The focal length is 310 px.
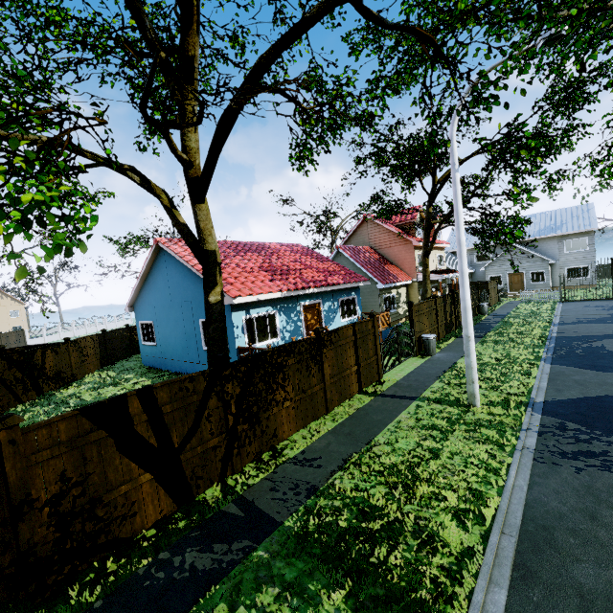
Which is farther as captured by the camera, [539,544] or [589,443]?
[589,443]

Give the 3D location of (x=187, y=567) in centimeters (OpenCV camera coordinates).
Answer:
(-177, 388, 455)

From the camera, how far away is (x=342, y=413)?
9250 mm

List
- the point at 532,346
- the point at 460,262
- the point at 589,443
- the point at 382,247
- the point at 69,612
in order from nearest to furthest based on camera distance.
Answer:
the point at 69,612 → the point at 589,443 → the point at 460,262 → the point at 532,346 → the point at 382,247

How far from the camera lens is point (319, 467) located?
21.8 feet

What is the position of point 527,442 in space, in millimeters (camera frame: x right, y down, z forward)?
(4989, 3084, 6926)

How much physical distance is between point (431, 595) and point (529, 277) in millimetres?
38864

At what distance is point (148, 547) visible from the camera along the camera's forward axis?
4.90m

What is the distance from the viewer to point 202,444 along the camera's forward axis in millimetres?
6125

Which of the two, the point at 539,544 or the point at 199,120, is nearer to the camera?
the point at 539,544

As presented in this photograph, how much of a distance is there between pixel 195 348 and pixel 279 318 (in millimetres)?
4224

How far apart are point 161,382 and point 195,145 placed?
17.6ft

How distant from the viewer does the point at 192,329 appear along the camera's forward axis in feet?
47.7

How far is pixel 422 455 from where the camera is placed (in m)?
6.70

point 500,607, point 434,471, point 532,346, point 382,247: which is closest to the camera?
point 500,607

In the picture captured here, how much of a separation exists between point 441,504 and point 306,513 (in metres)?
2.31

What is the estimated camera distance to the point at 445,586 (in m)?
3.93

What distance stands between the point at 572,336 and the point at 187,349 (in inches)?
759

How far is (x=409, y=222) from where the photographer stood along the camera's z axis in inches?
1008

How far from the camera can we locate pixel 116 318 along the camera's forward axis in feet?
229

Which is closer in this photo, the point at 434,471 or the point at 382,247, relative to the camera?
the point at 434,471

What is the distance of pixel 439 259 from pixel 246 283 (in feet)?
75.9

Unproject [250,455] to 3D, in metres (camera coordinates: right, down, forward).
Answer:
(-1.29, 3.42, 7.04)
